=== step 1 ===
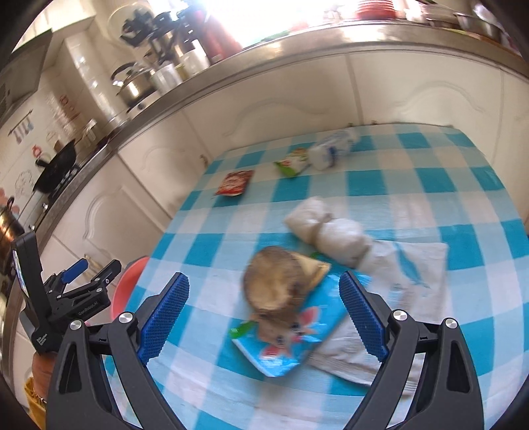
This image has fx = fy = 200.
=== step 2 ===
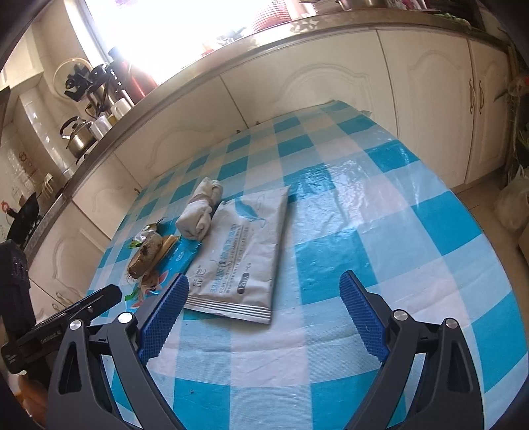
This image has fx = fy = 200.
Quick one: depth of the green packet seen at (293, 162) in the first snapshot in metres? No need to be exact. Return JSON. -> {"answer_m": 0.32}
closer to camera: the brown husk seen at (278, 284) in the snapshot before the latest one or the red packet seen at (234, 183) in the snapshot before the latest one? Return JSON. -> {"answer": "brown husk"}
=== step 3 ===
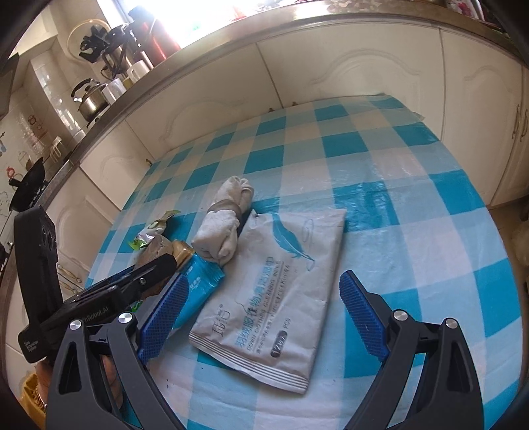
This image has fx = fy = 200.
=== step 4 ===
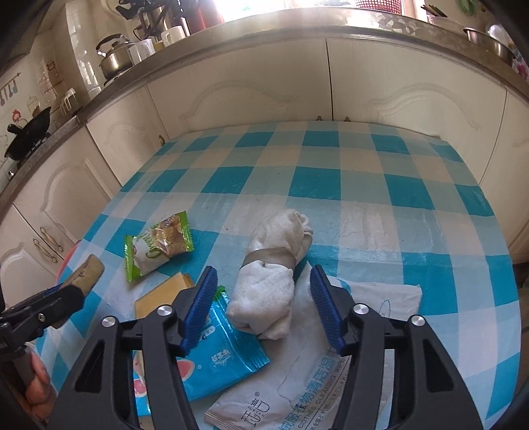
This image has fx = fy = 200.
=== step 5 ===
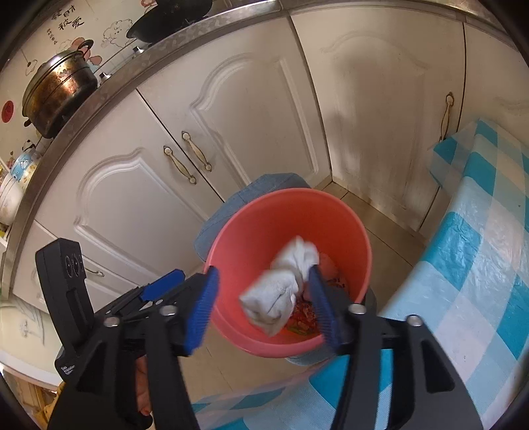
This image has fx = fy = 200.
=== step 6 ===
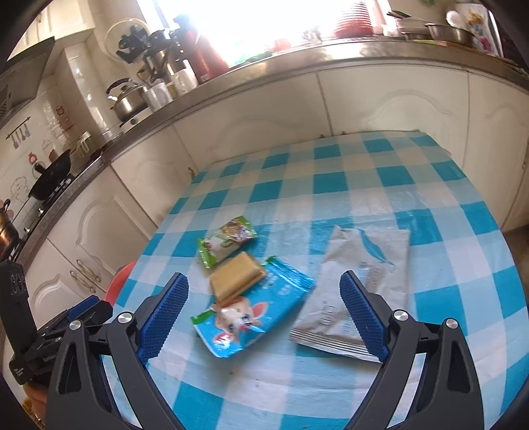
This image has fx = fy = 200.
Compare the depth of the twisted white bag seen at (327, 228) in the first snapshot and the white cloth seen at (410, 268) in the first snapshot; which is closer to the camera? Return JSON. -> {"answer": "white cloth"}
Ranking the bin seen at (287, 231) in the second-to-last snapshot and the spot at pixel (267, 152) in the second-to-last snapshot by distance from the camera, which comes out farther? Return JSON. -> {"answer": "spot at pixel (267, 152) in the second-to-last snapshot"}
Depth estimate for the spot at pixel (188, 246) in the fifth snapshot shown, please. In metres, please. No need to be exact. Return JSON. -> {"answer_m": 0.61}
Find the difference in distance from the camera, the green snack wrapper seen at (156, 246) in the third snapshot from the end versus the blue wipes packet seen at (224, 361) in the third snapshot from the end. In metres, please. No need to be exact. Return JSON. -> {"answer_m": 0.07}
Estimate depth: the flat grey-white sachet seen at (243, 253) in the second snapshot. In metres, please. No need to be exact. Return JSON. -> {"answer_m": 0.18}
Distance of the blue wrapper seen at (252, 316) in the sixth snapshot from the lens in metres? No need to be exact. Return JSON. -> {"answer_m": 0.18}
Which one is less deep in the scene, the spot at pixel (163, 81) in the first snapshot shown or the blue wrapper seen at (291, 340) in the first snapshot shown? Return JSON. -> {"answer": "blue wrapper seen at (291, 340) in the first snapshot shown"}
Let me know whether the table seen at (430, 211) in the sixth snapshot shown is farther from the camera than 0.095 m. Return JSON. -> {"answer": true}
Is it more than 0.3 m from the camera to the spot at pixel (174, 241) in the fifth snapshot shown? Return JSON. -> {"answer": true}
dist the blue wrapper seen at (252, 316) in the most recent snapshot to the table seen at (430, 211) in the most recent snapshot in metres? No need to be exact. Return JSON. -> {"answer_m": 0.25}
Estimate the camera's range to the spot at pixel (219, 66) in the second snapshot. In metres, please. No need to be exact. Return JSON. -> {"answer_m": 0.35}
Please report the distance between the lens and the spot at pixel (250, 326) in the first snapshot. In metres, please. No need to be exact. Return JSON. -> {"answer_m": 0.18}
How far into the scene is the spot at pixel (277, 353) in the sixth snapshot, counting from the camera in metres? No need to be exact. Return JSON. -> {"answer_m": 0.16}
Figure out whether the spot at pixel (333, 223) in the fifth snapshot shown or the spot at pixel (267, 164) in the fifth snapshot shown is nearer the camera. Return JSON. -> {"answer": "spot at pixel (333, 223) in the fifth snapshot shown"}
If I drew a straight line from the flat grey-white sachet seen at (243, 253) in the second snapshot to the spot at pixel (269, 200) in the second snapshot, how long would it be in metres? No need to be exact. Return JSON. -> {"answer_m": 0.06}
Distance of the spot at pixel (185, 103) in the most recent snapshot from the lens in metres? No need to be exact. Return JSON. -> {"answer_m": 0.42}
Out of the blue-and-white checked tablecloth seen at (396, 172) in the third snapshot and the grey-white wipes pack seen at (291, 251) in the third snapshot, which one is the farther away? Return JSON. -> {"answer": "blue-and-white checked tablecloth"}
